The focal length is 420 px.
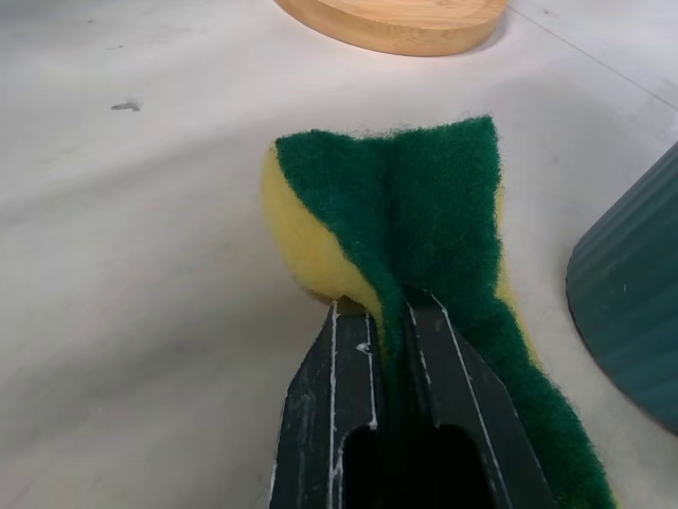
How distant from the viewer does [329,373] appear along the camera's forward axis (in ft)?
0.212

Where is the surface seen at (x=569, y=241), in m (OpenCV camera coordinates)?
(0.076, -0.004, 0.134)

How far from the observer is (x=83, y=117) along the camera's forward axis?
13.5 centimetres

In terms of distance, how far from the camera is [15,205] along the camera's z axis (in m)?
0.112

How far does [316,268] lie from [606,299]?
7.6 centimetres

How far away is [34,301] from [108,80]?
89 millimetres

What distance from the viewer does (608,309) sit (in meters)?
0.106

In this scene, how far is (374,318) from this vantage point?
7.8 centimetres

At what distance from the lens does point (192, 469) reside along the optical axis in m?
0.082

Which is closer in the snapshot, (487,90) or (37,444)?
(37,444)

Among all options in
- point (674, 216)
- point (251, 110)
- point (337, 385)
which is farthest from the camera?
point (251, 110)

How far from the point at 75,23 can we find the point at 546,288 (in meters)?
0.197

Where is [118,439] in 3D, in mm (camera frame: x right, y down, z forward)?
(-43, 37, 83)

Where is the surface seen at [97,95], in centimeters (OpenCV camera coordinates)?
(-8.0, -5.4, 14.1)

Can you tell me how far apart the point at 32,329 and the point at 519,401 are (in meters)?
0.105

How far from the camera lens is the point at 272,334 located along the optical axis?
100 mm

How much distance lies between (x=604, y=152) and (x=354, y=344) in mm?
157

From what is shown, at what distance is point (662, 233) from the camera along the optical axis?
9.1 centimetres

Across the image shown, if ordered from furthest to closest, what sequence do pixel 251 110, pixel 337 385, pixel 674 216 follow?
pixel 251 110 > pixel 674 216 > pixel 337 385

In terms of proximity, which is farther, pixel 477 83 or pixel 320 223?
pixel 477 83

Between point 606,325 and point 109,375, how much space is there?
12.0 cm

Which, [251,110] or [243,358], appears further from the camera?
[251,110]

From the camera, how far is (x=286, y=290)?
10.9 cm
